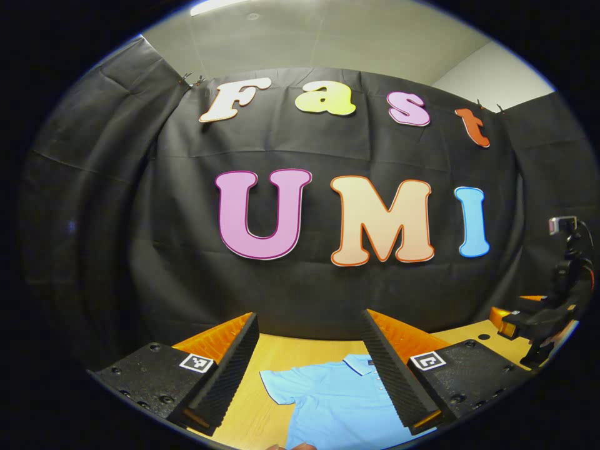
Operator: What's the 3D distance pixel (166, 348) to pixel (223, 159)?
a) 2.8 inches
b) 27.1 inches
c) 6.0 inches
d) 12.7 inches
Robot: b
Operator: Give me the depth of pixel (223, 159).
a) 95.7 inches
b) 12.6 inches
c) 48.7 inches
d) 24.8 inches
Robot: d
Operator: Tell me the distance between pixel (281, 255) and pixel (195, 173).
a) 4.3 inches
b) 8.8 inches
c) 17.8 inches
d) 2.1 inches
Robot: c
Operator: In this picture, how far from the camera is pixel (384, 288)?
a) 33.3 inches
b) 21.1 inches
c) 8.4 inches
d) 13.3 inches
Robot: b
Operator: Find the real distance, not the image one, between pixel (342, 121) and pixel (270, 121).
a) 7.1 inches
b) 10.5 inches
c) 4.9 inches
Robot: b
